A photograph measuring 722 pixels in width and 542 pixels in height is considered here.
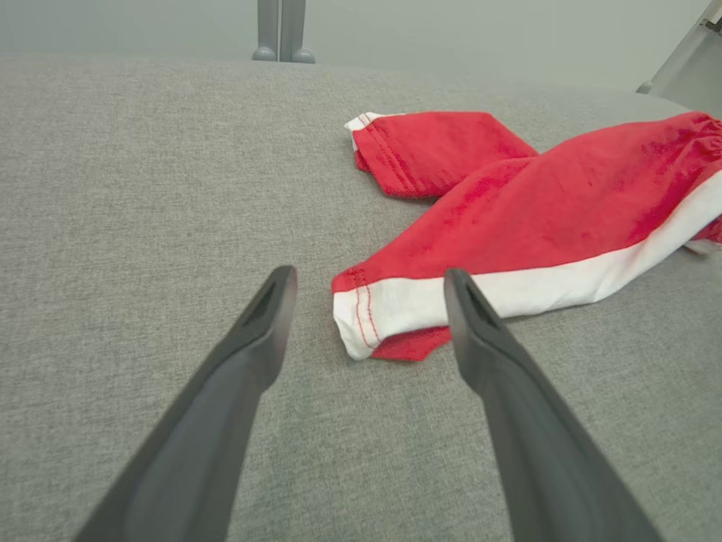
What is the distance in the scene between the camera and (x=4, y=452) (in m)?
0.125

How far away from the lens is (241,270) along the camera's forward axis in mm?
183

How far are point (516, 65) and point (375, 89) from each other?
61.9 centimetres

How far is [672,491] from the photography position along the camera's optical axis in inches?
6.89

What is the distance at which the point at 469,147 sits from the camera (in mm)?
230

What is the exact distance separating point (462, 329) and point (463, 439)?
9.9 centimetres

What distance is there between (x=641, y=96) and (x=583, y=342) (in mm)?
478

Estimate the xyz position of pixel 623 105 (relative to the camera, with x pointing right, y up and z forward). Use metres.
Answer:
(0.326, 0.206, 0.442)

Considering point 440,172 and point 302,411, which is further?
point 440,172

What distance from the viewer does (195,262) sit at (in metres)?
0.180

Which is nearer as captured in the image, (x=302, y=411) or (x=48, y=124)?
(x=302, y=411)

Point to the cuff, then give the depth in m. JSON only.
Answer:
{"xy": [366, 320], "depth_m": 0.154}

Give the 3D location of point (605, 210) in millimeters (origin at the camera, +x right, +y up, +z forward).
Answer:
(150, 37, 223)

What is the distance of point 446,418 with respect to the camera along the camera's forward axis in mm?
166

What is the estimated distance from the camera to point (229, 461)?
0.218 feet

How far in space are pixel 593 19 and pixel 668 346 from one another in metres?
0.837

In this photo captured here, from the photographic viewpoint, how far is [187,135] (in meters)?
0.233

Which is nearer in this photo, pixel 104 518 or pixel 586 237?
pixel 104 518
